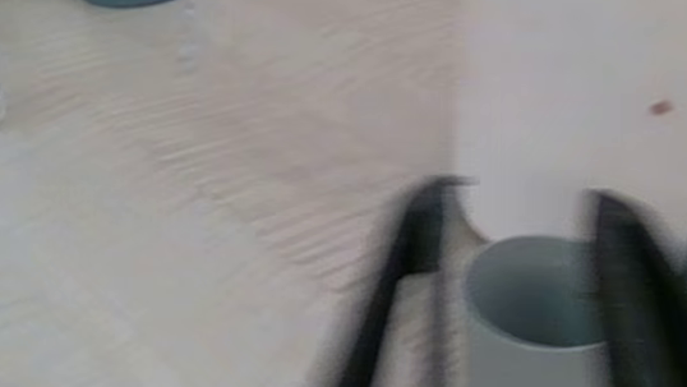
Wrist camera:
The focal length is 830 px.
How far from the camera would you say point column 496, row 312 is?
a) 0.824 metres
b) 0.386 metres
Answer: b
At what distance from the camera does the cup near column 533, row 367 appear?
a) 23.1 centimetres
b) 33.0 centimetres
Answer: b
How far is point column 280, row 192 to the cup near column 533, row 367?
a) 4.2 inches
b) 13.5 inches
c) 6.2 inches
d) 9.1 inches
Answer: b
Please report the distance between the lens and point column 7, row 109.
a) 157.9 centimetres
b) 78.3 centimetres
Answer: b
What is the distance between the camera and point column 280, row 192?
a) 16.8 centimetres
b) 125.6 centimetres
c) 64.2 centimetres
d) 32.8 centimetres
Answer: c
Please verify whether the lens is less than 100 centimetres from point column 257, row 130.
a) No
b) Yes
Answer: b
